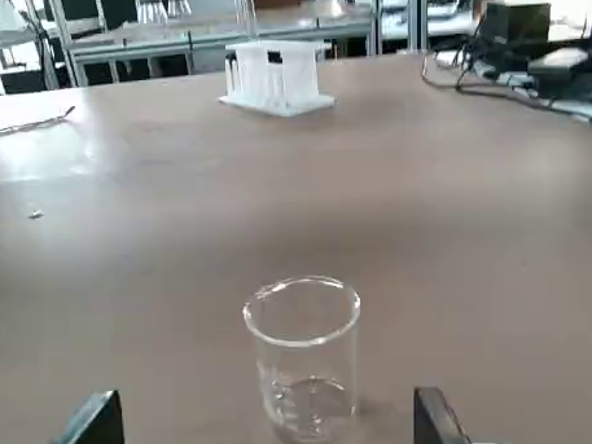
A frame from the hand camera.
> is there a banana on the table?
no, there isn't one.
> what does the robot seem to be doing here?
it looks like it's about to pick up a clear glass beaker, or has just let go of it.
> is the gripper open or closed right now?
it's open, with its two fingers spread wide apart.
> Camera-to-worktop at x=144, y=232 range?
About 439 mm from the camera.
